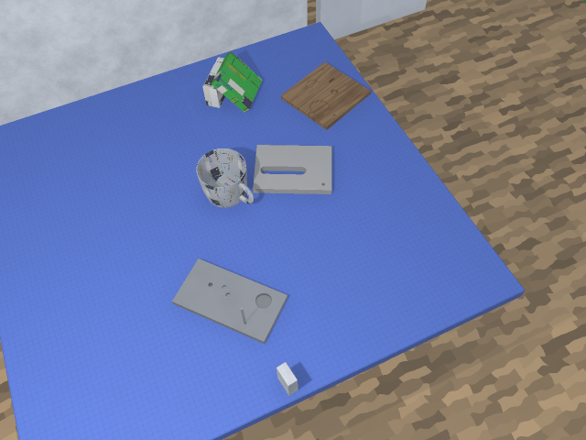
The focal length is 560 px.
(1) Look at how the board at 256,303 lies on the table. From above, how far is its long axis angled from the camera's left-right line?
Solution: 25°
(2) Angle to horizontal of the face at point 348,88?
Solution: 0°
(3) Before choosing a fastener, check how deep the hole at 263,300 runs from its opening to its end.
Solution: 8 millimetres
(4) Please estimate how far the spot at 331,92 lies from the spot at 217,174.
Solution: 345 millimetres
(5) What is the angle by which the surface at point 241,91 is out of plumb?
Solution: 45°
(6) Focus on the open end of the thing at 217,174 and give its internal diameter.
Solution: 94 millimetres
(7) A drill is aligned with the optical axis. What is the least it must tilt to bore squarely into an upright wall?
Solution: 57°
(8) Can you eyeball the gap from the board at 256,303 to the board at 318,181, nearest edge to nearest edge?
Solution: 185 millimetres
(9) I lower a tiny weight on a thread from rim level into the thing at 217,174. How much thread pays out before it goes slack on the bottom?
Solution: 72 millimetres
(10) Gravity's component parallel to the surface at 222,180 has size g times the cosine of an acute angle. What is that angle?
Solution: 90°
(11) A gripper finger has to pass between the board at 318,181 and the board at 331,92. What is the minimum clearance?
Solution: 57 millimetres
